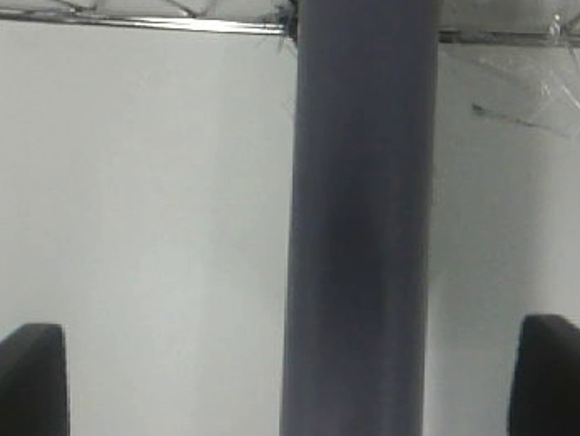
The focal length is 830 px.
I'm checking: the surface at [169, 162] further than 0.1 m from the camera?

Yes

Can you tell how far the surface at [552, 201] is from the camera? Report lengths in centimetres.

25.9

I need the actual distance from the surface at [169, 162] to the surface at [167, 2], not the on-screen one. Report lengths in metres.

0.052

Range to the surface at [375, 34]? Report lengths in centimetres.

17.9

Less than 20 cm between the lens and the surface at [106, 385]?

No

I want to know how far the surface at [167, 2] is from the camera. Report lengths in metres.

0.263

